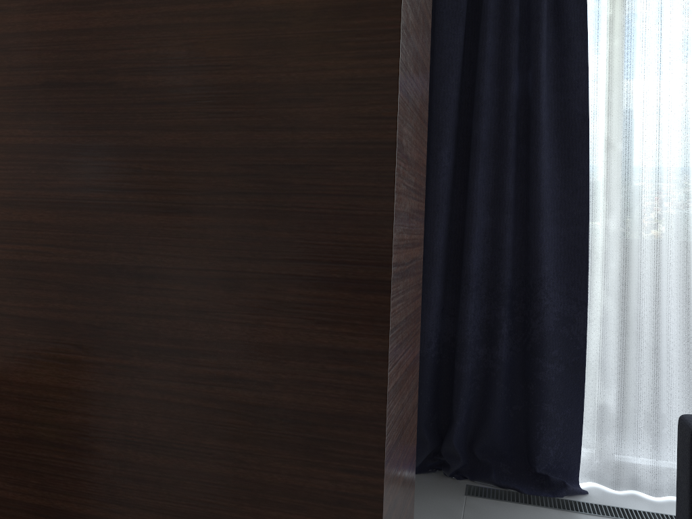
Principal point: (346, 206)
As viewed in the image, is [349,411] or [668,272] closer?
[349,411]

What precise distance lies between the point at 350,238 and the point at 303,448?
441mm

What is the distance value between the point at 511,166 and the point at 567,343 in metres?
0.82

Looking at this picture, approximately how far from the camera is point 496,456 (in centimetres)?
272

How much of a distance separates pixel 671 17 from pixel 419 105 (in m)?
1.83

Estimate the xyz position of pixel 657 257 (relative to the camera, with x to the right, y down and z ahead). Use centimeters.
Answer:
(135, 22, 260)

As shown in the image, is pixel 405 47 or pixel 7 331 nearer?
pixel 405 47

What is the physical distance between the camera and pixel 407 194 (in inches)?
53.1

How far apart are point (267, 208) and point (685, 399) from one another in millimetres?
2209

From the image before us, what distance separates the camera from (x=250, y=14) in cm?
130

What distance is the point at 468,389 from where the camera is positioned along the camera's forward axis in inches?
106

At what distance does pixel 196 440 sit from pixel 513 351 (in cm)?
182

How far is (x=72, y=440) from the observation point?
1.36 meters

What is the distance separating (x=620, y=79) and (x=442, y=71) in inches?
31.0

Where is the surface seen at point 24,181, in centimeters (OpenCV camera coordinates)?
(-77, -6, 143)

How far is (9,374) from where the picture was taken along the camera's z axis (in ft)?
4.65

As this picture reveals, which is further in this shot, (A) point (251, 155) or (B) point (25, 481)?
(B) point (25, 481)

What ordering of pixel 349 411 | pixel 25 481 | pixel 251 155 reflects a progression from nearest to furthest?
pixel 349 411, pixel 251 155, pixel 25 481

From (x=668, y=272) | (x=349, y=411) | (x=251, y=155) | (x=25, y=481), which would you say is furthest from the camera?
(x=668, y=272)

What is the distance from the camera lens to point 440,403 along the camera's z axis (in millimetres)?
2801

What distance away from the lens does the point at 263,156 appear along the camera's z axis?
1.27 meters

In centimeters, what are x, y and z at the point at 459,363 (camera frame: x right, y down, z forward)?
(51, 71, 269)

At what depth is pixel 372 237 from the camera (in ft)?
3.94
